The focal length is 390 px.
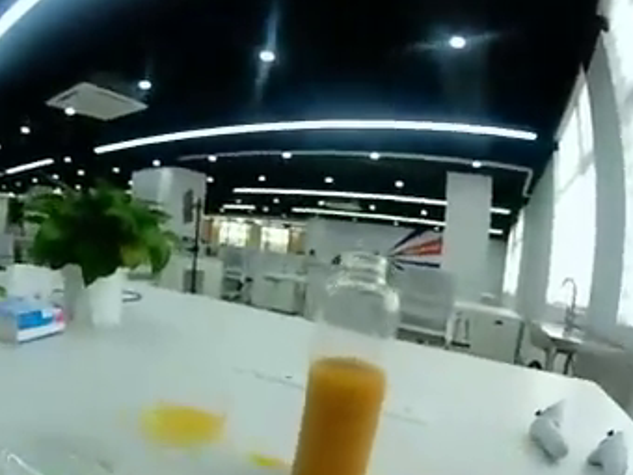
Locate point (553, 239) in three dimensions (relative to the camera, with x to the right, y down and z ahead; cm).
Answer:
(250.0, -8.6, 361.0)

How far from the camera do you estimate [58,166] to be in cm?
508.0

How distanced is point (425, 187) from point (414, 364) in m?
4.874

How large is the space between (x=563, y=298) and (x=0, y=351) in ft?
11.874

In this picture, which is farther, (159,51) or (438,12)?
(159,51)

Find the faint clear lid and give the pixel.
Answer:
(51,464)

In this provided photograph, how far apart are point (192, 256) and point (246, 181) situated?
1.457m

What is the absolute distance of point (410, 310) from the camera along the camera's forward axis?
2.939 meters

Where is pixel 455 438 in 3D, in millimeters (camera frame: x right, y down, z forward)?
(192, 247, 445)

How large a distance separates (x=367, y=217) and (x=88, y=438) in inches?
205.79

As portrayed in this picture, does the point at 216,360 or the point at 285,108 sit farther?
the point at 285,108

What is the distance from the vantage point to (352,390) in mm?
274

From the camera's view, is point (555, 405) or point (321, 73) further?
point (321, 73)

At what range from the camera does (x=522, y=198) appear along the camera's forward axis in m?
5.564

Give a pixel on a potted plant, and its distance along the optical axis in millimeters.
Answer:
[97, 241], 698 millimeters

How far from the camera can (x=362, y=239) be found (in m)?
5.291

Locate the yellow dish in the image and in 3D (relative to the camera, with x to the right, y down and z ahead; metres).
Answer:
(181, 425), at (-0.141, 0.202, 0.373)

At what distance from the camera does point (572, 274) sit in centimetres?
274.5

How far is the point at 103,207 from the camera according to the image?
2.291ft

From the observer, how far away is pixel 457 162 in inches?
203.79
